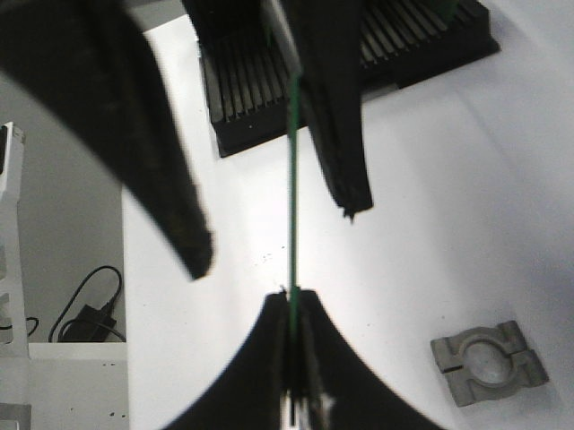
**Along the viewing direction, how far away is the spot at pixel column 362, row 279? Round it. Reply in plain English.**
The spot at pixel column 362, row 279 has a depth from the camera of 32 cm.

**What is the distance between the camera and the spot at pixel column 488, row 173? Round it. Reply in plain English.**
The estimated depth of the spot at pixel column 488, row 173 from the camera is 33 cm.

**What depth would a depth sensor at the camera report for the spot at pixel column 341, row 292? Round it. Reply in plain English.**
The camera is separated from the spot at pixel column 341, row 292 by 32 cm.

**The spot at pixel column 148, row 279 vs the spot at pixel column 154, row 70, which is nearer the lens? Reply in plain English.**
Depth-wise, of the spot at pixel column 148, row 279 and the spot at pixel column 154, row 70, the nearer is the spot at pixel column 154, row 70.

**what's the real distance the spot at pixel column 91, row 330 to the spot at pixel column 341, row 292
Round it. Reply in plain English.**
The Euclidean distance from the spot at pixel column 91, row 330 to the spot at pixel column 341, row 292 measures 111 cm.

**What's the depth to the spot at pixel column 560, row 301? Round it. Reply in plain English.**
The range from the camera to the spot at pixel column 560, row 301 is 27 cm.

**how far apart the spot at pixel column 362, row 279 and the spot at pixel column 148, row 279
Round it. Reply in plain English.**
The real-world distance between the spot at pixel column 362, row 279 and the spot at pixel column 148, row 279 is approximately 18 cm.

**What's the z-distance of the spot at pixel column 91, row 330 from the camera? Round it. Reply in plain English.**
The spot at pixel column 91, row 330 is at a depth of 123 cm.

